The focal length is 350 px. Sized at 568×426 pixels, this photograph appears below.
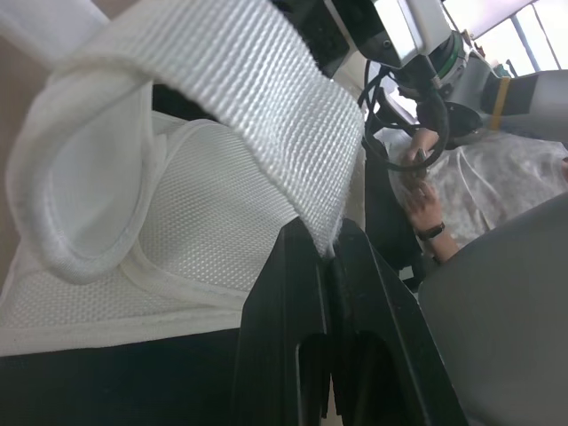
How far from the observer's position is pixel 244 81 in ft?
0.195

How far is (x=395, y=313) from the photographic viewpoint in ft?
0.199

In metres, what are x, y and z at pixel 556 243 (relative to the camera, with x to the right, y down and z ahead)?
(0.205, 0.023, 0.262)

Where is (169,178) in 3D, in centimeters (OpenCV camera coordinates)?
(-4.3, -1.3, 13.0)

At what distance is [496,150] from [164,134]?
3.568 ft

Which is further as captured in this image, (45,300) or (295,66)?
(45,300)

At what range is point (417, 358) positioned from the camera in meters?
0.055

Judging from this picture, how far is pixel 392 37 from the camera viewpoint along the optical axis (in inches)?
6.07

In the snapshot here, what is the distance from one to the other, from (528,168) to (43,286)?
112.1 cm

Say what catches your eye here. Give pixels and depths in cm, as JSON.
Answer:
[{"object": "sandal strap", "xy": [266, 115], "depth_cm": 6.3}]

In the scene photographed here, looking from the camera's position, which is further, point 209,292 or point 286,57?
point 209,292

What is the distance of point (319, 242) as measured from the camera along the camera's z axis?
72 millimetres

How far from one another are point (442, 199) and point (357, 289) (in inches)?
40.75

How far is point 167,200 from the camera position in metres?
0.125

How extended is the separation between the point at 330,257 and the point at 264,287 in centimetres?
1.5

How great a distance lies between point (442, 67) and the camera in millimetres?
290

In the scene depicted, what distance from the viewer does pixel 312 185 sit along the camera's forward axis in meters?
0.070

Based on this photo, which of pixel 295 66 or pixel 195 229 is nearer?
pixel 295 66
